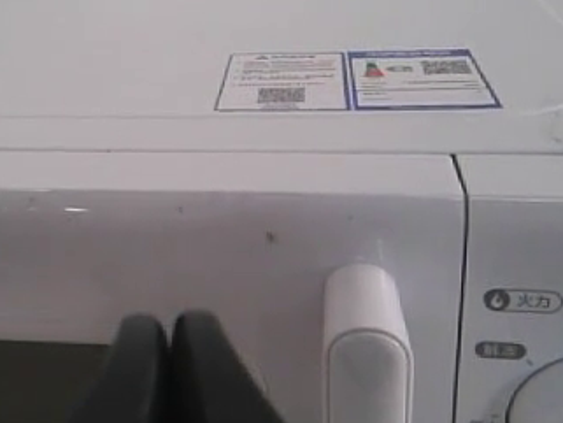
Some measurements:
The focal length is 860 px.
In this image, the depth of the vertical handle at pixel (369, 374) is roughly 21 cm.
The photo places the point at (477, 104) at a depth of 30 cm.
Looking through the camera, the point at (441, 197) is about 24 cm away.
Of the point at (309, 179) and the point at (281, 32), the one sitting further away is the point at (281, 32).
From the look of it, the point at (235, 265) is 24 cm from the camera.
